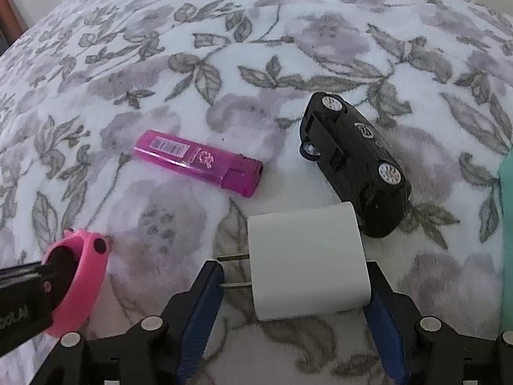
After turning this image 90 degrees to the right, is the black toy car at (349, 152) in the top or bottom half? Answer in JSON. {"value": "bottom"}
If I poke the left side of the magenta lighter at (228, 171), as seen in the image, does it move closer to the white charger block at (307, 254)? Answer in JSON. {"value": "yes"}
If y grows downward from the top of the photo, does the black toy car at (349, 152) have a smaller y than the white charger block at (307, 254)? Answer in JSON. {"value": "yes"}
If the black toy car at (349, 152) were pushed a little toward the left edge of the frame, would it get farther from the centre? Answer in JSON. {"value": "no"}
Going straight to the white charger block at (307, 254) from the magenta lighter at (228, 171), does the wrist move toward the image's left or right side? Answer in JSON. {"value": "right"}
